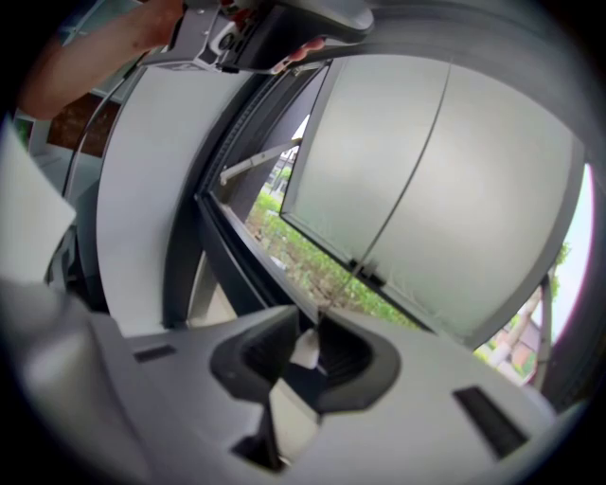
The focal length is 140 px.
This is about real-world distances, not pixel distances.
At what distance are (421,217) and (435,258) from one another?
4.20 inches

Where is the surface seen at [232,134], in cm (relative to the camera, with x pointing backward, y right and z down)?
(-28.7, -18.7, -26.1)

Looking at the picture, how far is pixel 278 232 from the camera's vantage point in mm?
1956

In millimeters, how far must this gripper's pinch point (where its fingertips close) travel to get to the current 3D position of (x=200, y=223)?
326

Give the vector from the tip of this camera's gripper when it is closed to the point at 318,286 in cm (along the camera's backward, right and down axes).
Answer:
(-148.8, 14.2, 50.0)

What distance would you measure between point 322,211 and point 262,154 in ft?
0.88

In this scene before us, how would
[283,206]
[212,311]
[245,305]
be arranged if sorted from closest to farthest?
1. [245,305]
2. [283,206]
3. [212,311]

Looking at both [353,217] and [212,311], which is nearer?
[353,217]

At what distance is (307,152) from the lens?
1.562 ft

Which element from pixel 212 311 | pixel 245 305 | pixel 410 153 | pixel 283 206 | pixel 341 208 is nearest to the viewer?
pixel 245 305

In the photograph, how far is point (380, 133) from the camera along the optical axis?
319 millimetres

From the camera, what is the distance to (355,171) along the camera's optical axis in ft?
1.27

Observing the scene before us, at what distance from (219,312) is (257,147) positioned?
834 mm

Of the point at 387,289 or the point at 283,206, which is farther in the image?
the point at 283,206

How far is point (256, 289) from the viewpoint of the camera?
6.51 inches

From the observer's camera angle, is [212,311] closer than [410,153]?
No

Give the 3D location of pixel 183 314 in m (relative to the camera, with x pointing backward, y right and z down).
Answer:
(-0.519, -0.608, 0.375)

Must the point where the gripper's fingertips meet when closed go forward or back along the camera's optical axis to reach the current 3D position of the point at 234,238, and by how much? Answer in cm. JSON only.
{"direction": "forward", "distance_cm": 11.9}

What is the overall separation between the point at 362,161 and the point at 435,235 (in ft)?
0.92

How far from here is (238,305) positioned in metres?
0.19

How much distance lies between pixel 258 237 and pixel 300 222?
1787 mm

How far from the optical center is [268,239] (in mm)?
2098

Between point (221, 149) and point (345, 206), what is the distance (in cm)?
38.2

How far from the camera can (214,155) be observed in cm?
30.1

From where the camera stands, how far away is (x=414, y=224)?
30.7cm

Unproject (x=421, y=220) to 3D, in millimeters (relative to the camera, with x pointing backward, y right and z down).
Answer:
(-294, 283, -46)

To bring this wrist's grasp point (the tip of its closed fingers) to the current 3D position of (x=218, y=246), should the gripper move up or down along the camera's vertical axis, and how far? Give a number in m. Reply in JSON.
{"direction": "up", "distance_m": 0.039}
